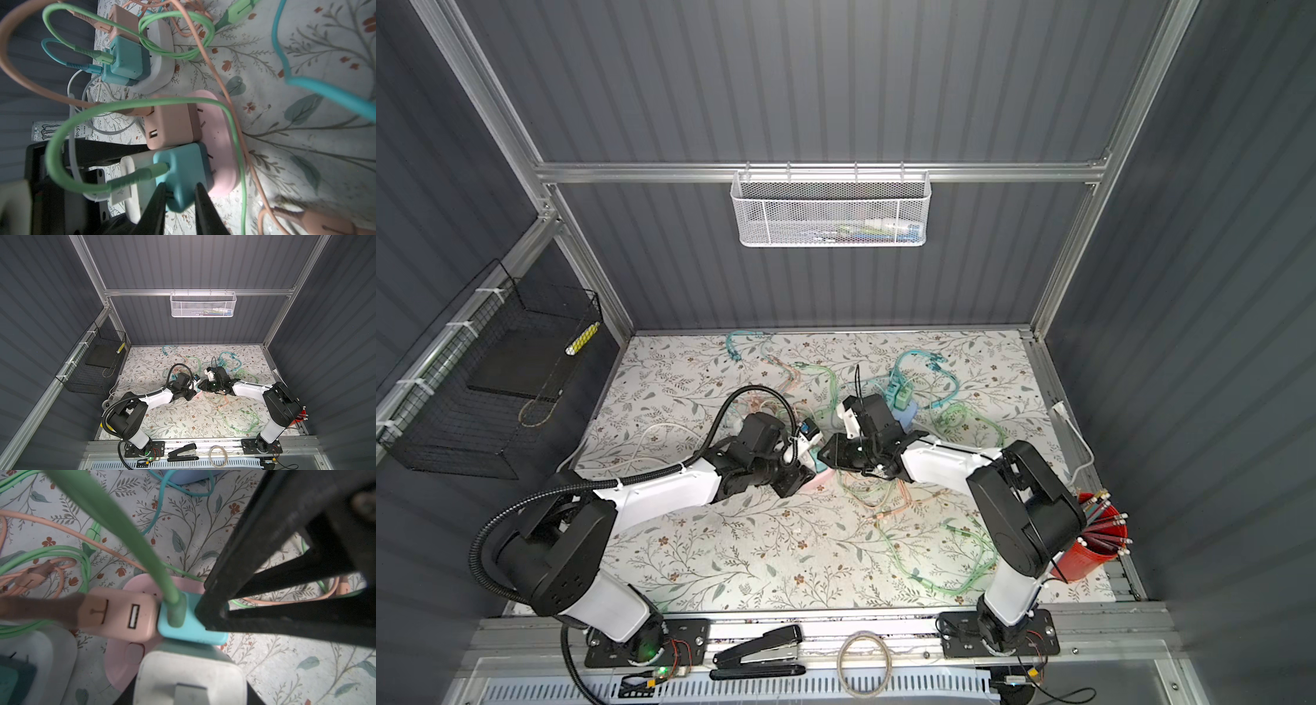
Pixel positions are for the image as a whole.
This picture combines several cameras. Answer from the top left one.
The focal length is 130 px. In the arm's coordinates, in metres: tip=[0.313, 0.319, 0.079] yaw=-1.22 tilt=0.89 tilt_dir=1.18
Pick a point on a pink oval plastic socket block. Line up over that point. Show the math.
Pink oval plastic socket block: at (221, 146)
Where the gripper would land: (180, 189)
Error right in the image ≈ 0.015 m
Error up in the image ≈ 0.026 m
Image right, in the arm's axes = (cos(yaw), sin(yaw)) = (cos(-1.22), sin(-1.22)) = (0.344, -0.939)
Image up, in the arm's axes = (-sin(yaw), cos(yaw)) = (0.939, 0.344)
Move = error right · image right + error up · image up = 0.015 · (0.344, -0.939) + 0.026 · (0.939, 0.344) = (0.030, -0.005) m
Target = tip + move = (0.313, 0.319) + (0.030, -0.005) = (0.343, 0.314) m
Distance to move = √(0.030² + (-0.005)²) = 0.030 m
Already lined up (within 0.02 m)? 0.030 ≥ 0.02, so no
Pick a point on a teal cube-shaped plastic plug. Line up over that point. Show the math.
Teal cube-shaped plastic plug: at (183, 160)
Where the gripper would land: (180, 189)
Error right in the image ≈ 0.000 m
Error up in the image ≈ 0.017 m
Image right, in the arm's axes = (cos(yaw), sin(yaw)) = (cos(-1.22), sin(-1.22)) = (0.344, -0.939)
Image up, in the arm's axes = (-sin(yaw), cos(yaw)) = (0.939, 0.344)
Move = error right · image right + error up · image up = 0.000 · (0.344, -0.939) + 0.017 · (0.939, 0.344) = (0.016, 0.006) m
Target = tip + move = (0.313, 0.319) + (0.016, 0.006) = (0.329, 0.325) m
Distance to move = √(0.016² + 0.006²) = 0.017 m
Already lined up (within 0.02 m)? 0.017 < 0.02, so yes
